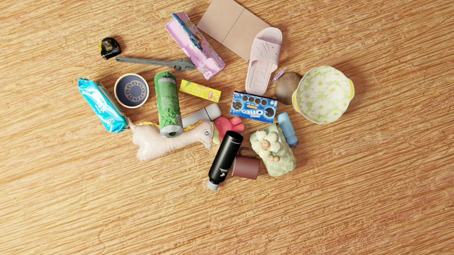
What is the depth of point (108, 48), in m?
1.057
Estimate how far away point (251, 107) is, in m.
1.073
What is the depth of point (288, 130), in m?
1.090
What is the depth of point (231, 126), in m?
1.083
